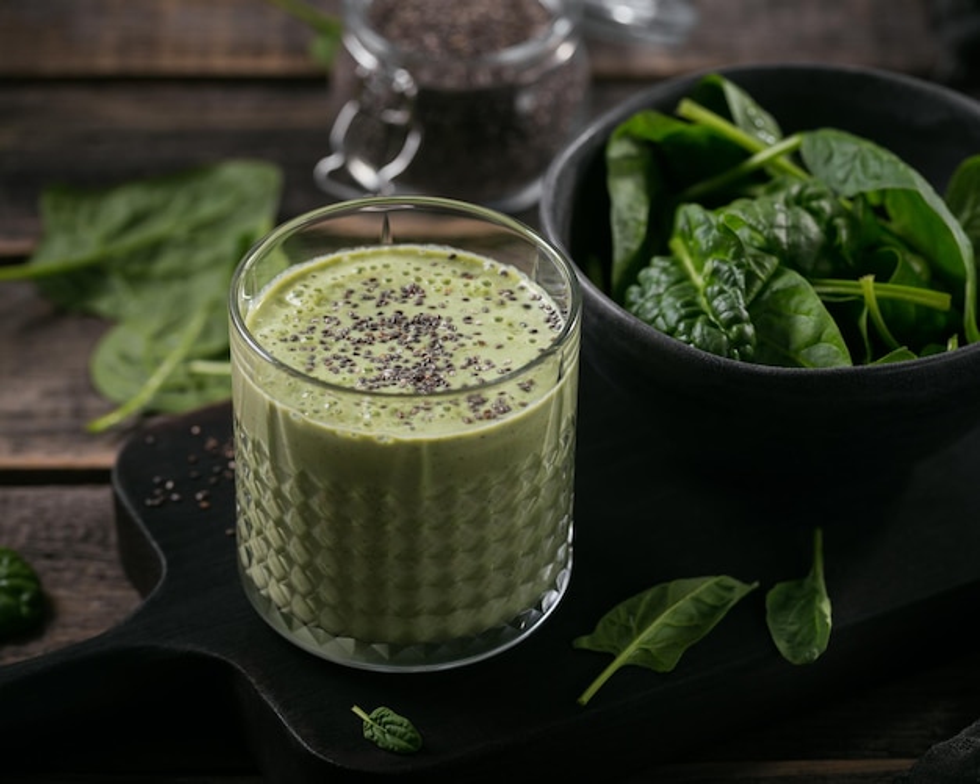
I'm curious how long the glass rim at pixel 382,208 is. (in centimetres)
8.3 centimetres
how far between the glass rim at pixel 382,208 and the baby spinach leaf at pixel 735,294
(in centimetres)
8.9 centimetres
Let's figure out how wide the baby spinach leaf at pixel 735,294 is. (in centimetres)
3.5 centimetres
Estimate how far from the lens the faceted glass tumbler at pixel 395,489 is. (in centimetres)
51.5 centimetres
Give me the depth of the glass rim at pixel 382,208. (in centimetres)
56.3 centimetres
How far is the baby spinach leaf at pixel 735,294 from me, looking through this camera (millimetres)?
551 millimetres
